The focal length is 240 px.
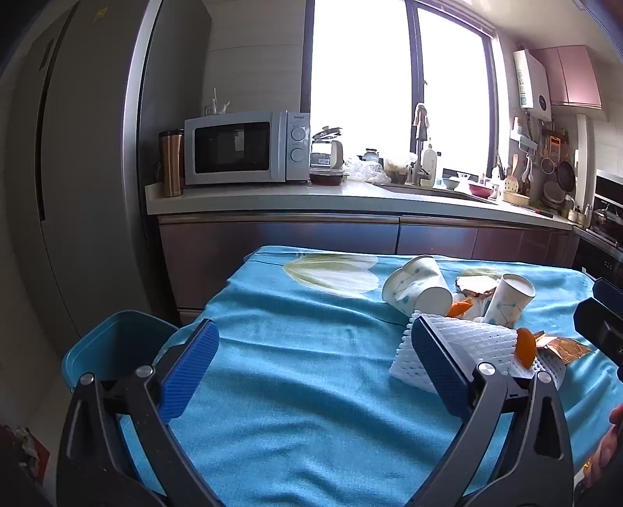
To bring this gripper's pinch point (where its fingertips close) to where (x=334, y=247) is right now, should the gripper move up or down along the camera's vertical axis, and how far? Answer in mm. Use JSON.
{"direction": "up", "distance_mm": 48}

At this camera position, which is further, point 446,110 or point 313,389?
point 446,110

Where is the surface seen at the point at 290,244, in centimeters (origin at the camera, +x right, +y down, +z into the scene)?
(-6.6, -2.0, 67.1)

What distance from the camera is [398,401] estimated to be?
0.567 ft

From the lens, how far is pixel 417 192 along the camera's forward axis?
107.4 centimetres

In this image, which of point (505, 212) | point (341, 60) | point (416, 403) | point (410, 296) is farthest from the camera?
point (341, 60)

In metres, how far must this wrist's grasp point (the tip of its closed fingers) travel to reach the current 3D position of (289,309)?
0.172

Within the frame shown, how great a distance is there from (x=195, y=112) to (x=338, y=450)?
1.221 meters

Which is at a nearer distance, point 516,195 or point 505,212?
point 505,212

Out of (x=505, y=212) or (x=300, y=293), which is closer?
(x=300, y=293)

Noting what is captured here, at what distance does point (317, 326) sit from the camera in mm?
272

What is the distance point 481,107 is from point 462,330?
1.863 m

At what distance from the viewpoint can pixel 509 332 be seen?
0.528ft

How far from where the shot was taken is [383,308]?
30.1 cm

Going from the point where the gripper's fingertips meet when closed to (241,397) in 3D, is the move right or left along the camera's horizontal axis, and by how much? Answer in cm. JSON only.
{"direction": "left", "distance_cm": 6.1}

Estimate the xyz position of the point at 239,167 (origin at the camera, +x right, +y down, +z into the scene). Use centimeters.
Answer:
(-25.4, -28.7, 75.6)

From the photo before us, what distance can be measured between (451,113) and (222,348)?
174.1cm

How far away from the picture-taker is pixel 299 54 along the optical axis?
91.0 centimetres

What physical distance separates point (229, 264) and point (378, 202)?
1.526 feet

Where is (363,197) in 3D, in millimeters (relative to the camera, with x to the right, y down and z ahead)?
(137, -152, 647)

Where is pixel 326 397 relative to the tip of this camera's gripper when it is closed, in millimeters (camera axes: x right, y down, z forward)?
(11, 86, 42)

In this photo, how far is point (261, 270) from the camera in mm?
389

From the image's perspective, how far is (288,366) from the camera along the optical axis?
0.211 m

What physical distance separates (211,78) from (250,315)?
1.209 m

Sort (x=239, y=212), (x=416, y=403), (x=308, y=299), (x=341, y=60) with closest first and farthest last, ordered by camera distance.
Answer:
(x=416, y=403) → (x=308, y=299) → (x=239, y=212) → (x=341, y=60)

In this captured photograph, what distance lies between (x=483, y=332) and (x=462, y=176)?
1458 mm

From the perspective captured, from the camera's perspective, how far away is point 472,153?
1.324 meters
